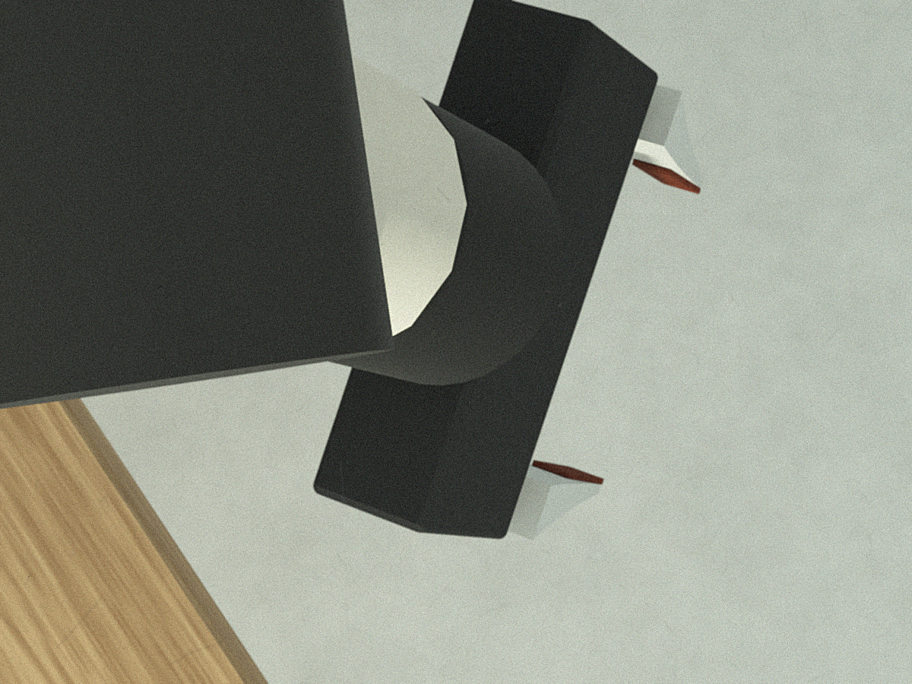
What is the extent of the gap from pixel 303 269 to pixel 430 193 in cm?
6.8

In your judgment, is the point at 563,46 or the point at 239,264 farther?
the point at 563,46

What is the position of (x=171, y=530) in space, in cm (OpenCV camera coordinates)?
(-20.0, 13.3, 148.4)

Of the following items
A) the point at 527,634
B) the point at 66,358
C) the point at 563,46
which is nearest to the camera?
the point at 66,358

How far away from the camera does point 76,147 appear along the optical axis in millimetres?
291

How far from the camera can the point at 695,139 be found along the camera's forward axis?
1488 millimetres

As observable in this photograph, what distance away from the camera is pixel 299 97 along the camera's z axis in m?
0.305

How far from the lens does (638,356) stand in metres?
1.486

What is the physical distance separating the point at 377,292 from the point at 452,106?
0.133 meters

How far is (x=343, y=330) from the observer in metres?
0.306

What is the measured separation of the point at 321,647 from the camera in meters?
1.483

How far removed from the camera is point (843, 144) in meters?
1.488

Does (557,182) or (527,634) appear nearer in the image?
(557,182)

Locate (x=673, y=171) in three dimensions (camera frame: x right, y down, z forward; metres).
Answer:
(0.055, -0.043, 0.532)

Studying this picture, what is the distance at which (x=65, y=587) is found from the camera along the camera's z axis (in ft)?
2.133

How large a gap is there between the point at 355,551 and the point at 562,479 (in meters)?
0.975

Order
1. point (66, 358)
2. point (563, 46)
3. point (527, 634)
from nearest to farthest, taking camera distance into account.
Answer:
point (66, 358) < point (563, 46) < point (527, 634)

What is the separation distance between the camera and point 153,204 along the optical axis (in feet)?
0.954

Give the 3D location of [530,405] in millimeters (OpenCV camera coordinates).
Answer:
(16, 14, 469)

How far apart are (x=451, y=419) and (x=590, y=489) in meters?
0.116

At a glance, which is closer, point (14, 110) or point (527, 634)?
point (14, 110)

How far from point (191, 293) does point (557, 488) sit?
0.716 ft

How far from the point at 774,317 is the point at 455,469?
3.505 ft
